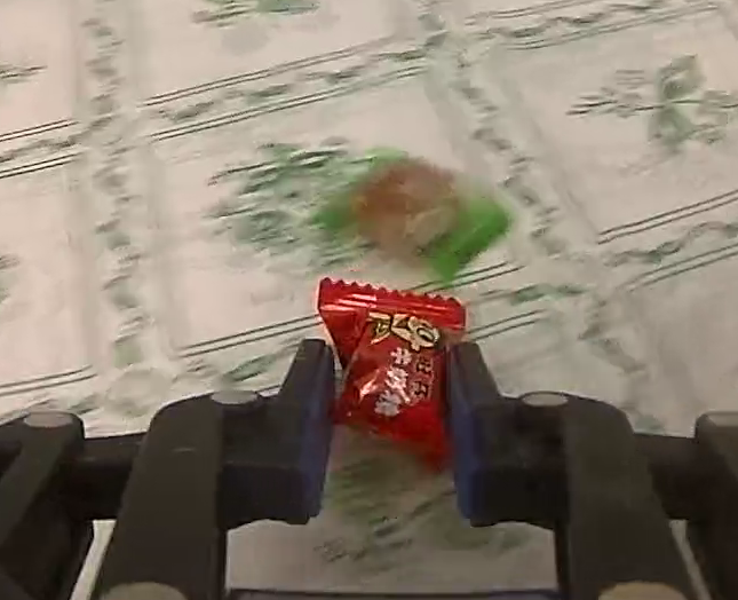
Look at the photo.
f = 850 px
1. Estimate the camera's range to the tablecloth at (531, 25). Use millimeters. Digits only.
246
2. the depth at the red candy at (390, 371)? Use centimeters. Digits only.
15.5
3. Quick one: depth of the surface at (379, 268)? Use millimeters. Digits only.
199
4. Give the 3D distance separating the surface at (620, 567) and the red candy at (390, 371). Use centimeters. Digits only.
8.8
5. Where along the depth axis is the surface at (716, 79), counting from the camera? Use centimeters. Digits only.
22.7
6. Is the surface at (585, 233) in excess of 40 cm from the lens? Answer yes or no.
no
